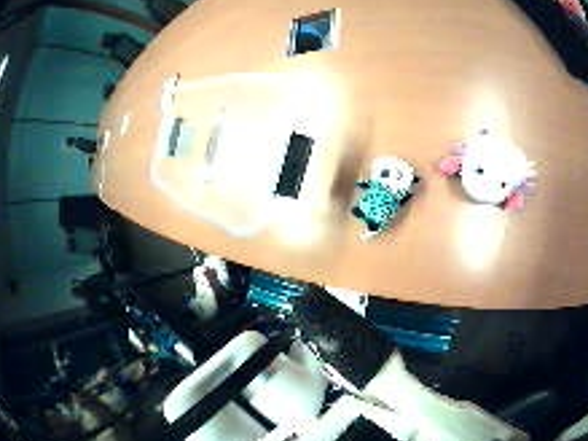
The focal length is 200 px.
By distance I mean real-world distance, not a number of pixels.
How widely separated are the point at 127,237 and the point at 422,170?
488.1cm

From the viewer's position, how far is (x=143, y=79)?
3.512 feet

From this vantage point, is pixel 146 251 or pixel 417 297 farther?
pixel 146 251

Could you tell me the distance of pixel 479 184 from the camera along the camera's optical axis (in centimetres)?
24.9

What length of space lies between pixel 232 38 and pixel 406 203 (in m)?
0.847

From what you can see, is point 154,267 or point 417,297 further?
point 154,267

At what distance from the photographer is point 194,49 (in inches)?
28.48

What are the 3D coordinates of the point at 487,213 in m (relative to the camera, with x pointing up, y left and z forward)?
(0.012, -0.376, 0.292)

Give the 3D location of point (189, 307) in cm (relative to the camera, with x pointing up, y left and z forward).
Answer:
(-74.3, 90.0, 154.6)

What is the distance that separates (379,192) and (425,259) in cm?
17.5

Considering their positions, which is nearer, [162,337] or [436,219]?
[436,219]

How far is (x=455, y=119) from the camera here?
0.305m

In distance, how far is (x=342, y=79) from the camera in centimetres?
41.6

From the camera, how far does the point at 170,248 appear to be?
2.490 m

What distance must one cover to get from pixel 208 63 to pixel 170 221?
70.1 centimetres

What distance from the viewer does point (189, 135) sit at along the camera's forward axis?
580mm

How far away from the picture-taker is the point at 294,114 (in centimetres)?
31.8

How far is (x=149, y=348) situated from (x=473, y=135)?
65.07 inches

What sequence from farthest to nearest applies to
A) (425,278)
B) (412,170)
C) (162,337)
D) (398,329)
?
(162,337) > (398,329) > (425,278) > (412,170)

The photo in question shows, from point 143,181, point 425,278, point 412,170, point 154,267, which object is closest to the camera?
point 412,170

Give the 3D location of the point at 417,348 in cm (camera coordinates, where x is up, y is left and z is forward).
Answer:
(-33.3, -31.3, 41.1)

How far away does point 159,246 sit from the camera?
265.8 cm

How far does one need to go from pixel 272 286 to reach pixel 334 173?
1.291 feet
